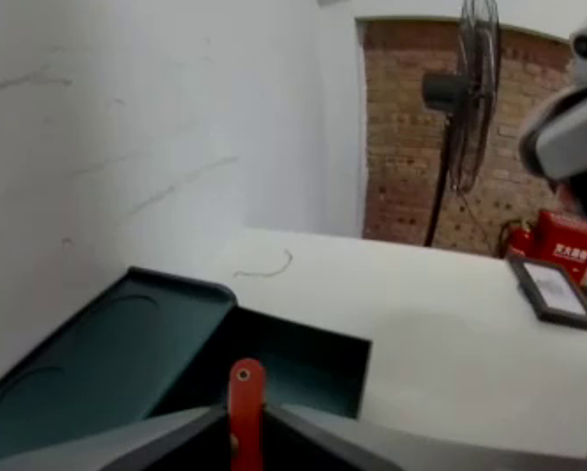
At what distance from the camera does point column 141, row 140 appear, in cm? Approx. 26.7 cm
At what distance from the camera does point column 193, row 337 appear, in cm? Approx. 18.3 cm
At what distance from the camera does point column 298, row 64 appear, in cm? Approx. 83.7 cm
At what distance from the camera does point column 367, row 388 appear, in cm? Approx. 22.2 cm
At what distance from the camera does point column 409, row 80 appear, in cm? Approx. 130.5 cm
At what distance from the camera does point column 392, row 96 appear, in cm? Approx. 135.3 cm
